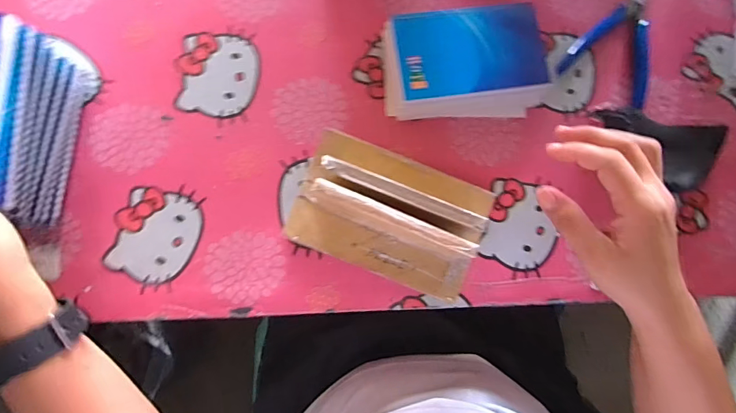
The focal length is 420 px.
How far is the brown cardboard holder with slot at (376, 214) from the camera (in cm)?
33.9
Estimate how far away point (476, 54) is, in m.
0.365
